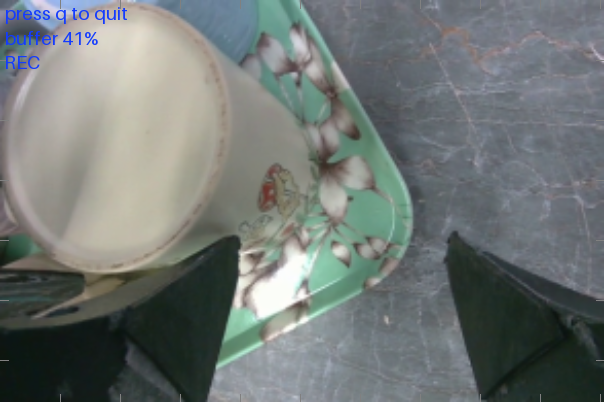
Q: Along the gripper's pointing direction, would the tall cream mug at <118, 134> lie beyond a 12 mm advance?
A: yes
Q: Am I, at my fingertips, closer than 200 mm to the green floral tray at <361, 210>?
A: yes
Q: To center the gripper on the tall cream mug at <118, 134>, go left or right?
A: left
